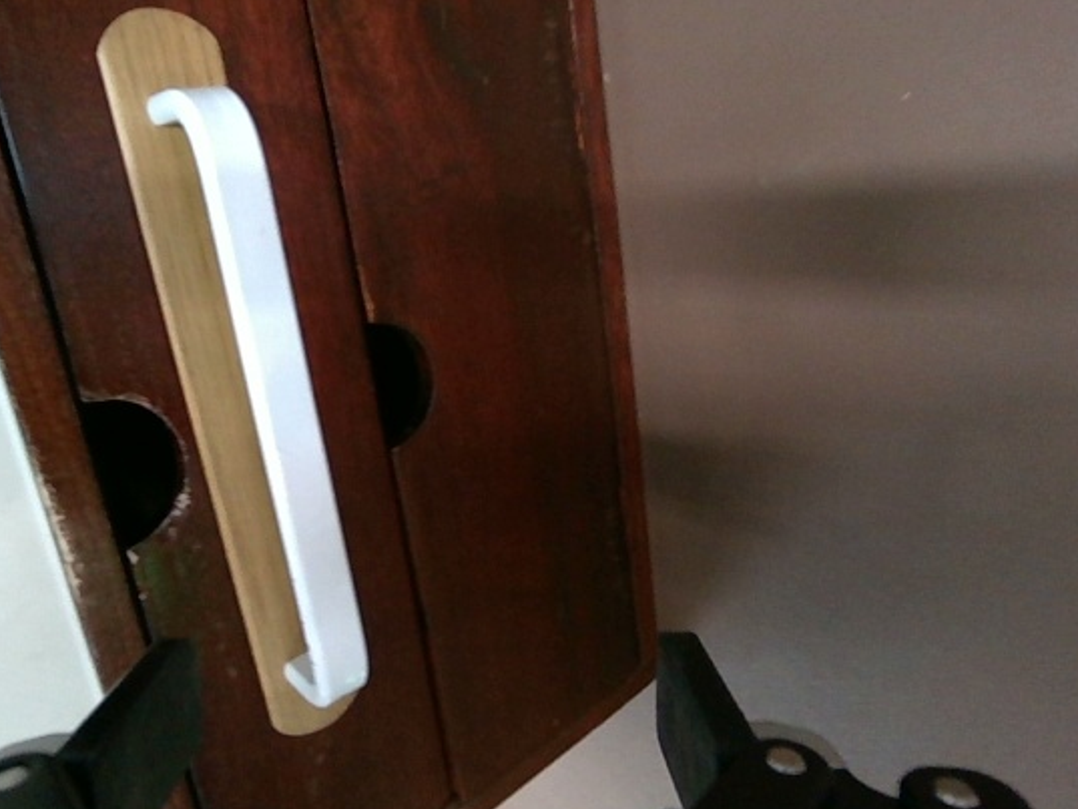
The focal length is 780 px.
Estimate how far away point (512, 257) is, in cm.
26.6
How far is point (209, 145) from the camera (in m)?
0.17
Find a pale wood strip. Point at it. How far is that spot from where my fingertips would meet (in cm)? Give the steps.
Where the fingertips would meet: pixel (421, 609), depth ≈ 16.3 cm
Pale wood strip: pixel (203, 410), depth ≈ 20.5 cm
Forward = object depth - fingertip depth = 20.5 - 16.3 = 4.2 cm
Right of the fingertips ≈ -6.1 cm
Down from the fingertips ≈ -3.9 cm
Total distance = sqrt(forward^2 + right^2 + down^2) = sqrt(4.2^2 + (-6.1)^2 + (-3.9)^2) = 8.4 cm
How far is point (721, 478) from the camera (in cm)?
29.1
